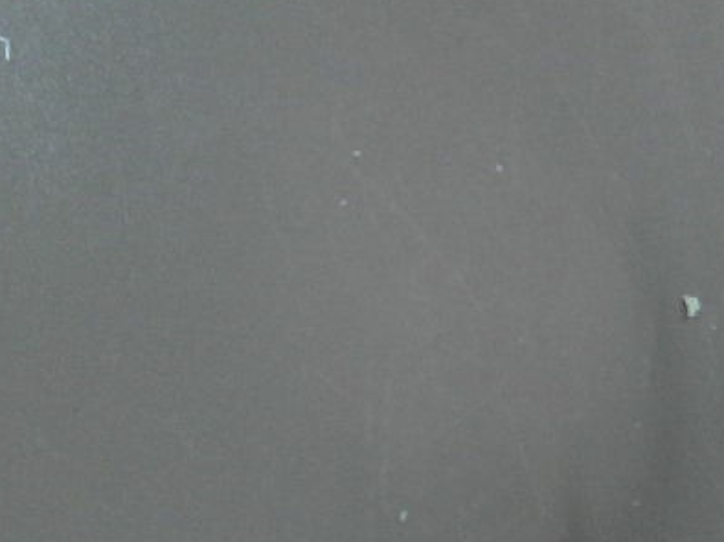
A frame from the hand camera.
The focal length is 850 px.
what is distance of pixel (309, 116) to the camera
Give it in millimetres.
Roughly 184 mm.
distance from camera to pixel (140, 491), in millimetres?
Estimated at 178 mm.
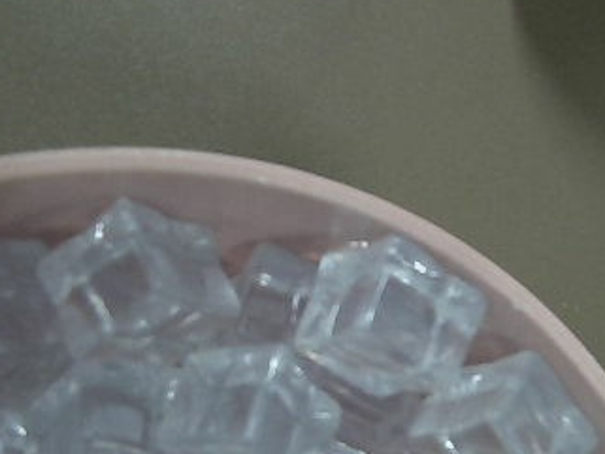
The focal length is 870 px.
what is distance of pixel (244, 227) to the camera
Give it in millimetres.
Roughly 153 mm.
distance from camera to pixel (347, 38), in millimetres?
Estimated at 248 mm.
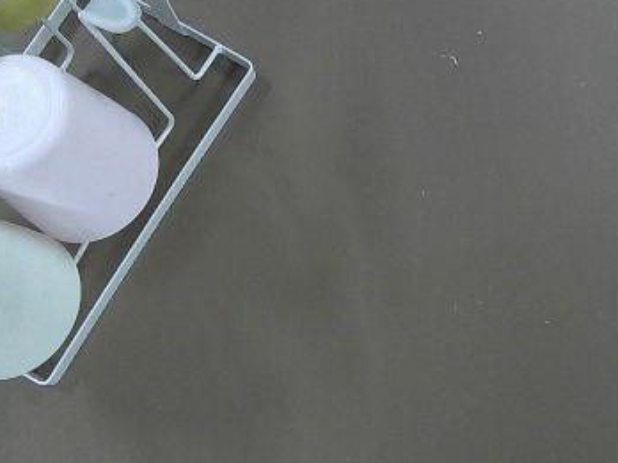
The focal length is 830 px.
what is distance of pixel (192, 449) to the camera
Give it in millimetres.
Roughly 489 mm.
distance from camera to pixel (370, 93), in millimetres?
Estimated at 525 mm.
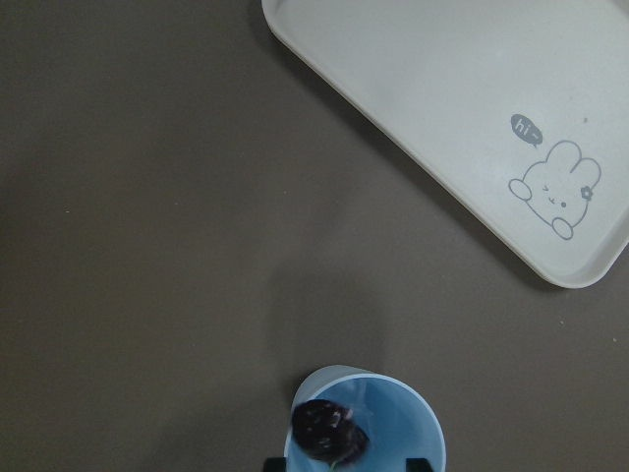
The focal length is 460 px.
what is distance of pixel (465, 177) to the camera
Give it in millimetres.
Roughly 320 mm.
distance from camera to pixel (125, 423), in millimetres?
Estimated at 278 mm.
